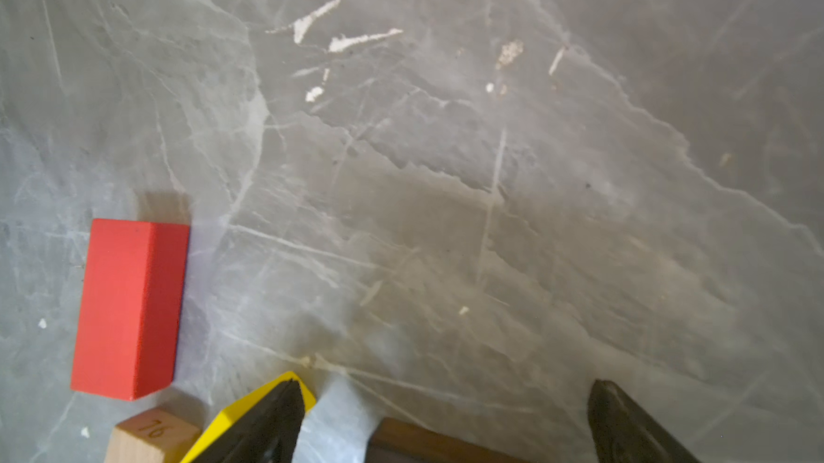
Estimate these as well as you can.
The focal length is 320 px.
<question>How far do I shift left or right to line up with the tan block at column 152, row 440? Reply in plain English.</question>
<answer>The arm's lateral step to align the jaws with the tan block at column 152, row 440 is 9.9 cm to the left.</answer>
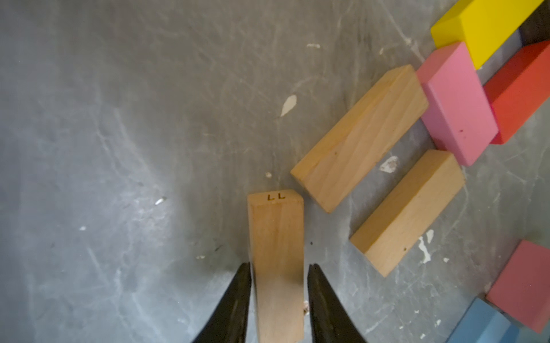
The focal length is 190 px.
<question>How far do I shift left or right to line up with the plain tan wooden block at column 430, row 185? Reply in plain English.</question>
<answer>The arm's lateral step to align the jaws with the plain tan wooden block at column 430, row 185 is 8.8 cm to the right.</answer>
